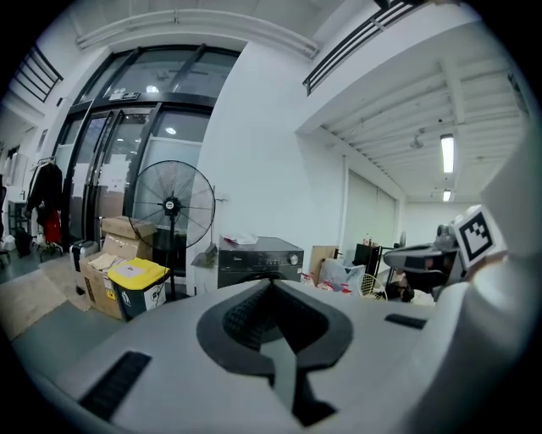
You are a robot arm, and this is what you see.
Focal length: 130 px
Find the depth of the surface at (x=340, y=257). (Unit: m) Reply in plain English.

The estimated depth of the surface at (x=340, y=257) from the camera is 2.07m.

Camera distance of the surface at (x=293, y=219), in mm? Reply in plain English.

The camera sees the surface at (x=293, y=219) at a depth of 1771mm.

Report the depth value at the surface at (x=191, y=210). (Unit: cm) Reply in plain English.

In this image, the depth of the surface at (x=191, y=210) is roughly 126cm.

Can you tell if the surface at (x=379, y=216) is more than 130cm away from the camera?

Yes

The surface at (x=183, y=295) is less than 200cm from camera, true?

Yes

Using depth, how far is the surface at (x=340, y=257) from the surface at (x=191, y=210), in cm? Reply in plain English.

The distance of the surface at (x=340, y=257) from the surface at (x=191, y=210) is about 240cm.

